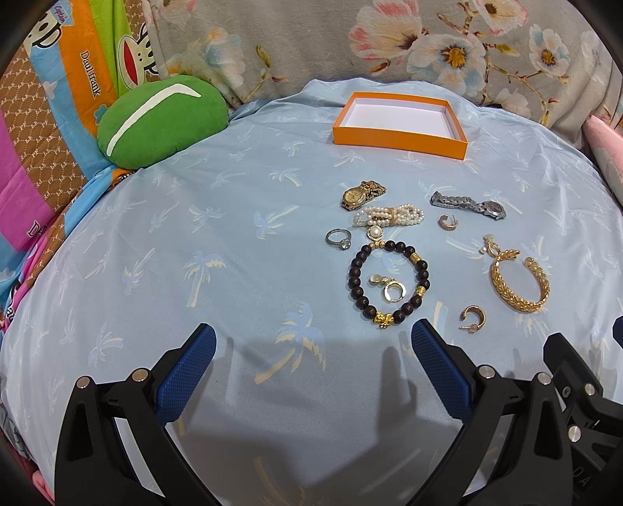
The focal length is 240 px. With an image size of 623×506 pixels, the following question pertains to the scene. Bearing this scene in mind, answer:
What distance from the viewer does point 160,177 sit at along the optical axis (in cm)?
35.4

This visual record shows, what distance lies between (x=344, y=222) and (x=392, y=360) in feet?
0.40

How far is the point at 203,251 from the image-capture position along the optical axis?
0.20m

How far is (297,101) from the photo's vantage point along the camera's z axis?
1.604ft

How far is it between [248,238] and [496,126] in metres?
0.55

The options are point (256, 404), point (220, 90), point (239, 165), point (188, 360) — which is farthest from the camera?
point (220, 90)

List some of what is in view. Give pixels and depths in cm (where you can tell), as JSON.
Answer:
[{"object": "round green plush cushion", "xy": [161, 120], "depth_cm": 41.2}, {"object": "gold watch", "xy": [359, 194], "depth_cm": 21.8}, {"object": "pale blue palm-print sheet", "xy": [195, 234], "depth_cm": 21.9}, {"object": "dark wooden bead bracelet", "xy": [355, 282]}, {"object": "steel watch", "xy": [469, 204], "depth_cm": 19.9}, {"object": "white pearl bracelet", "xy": [387, 216]}]

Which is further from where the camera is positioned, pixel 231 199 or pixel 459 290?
pixel 231 199

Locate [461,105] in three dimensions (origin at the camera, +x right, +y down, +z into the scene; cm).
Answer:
(33.2, -32.6, 37.7)

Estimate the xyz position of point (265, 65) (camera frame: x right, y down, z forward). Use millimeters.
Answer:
(-116, -475, 464)

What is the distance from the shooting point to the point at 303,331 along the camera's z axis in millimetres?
139

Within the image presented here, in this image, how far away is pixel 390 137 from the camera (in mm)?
305

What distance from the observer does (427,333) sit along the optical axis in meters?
0.09

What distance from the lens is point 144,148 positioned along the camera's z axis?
1.330 ft

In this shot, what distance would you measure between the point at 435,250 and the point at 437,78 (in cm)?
53.8

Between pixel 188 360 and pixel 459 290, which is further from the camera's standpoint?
pixel 459 290

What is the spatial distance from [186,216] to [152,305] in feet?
0.39

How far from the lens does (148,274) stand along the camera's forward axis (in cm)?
18.7
